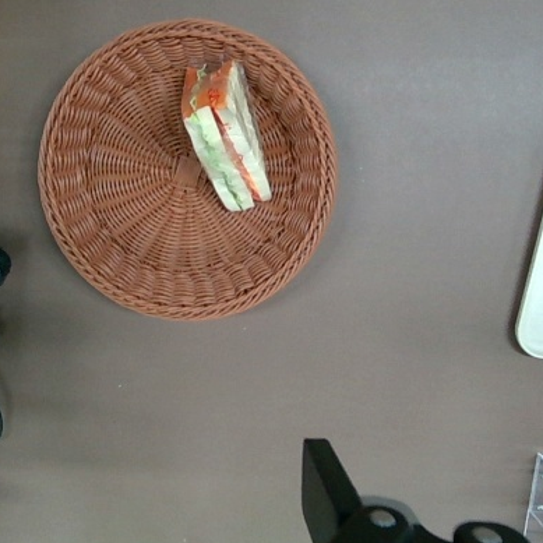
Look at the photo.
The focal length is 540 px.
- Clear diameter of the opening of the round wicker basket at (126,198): 0.275 meters
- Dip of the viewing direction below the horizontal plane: 76 degrees
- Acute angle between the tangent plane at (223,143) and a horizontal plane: 43 degrees
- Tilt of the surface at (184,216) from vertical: 88 degrees
